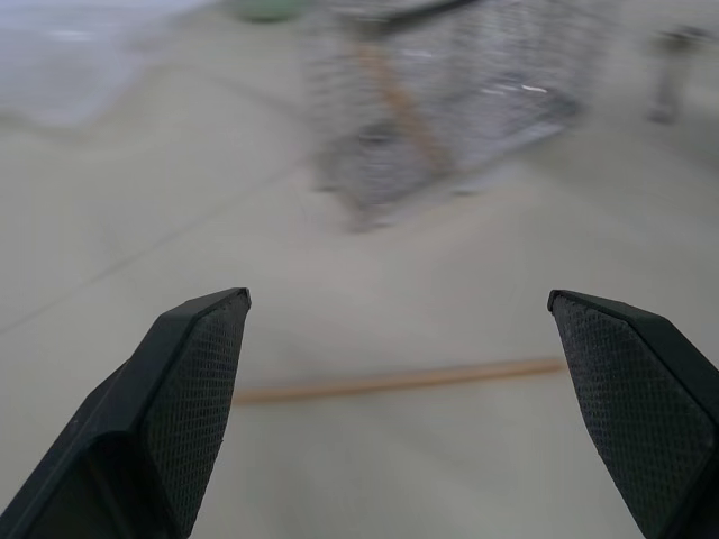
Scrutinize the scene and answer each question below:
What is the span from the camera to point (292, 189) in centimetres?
33.9

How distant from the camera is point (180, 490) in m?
0.065

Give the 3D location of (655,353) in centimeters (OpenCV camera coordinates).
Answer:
(4.5, 1.3, 6.7)

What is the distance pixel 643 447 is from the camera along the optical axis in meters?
0.069

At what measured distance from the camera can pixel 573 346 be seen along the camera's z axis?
93 mm

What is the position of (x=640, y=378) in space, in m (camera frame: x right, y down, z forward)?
(0.045, 0.017, 0.070)

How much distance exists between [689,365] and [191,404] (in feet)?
0.247

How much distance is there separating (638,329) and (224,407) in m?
0.074

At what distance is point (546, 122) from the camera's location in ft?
1.168

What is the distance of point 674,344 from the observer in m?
0.069

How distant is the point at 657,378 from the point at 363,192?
26.5 cm

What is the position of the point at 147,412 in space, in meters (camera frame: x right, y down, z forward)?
(-0.028, 0.019, 0.058)

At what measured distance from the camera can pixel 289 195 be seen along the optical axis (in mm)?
335

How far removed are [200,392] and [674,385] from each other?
0.072 metres

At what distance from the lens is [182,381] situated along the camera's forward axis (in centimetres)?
6.6

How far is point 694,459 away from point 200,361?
7.3 centimetres

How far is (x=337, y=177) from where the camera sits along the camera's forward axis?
33.2 cm
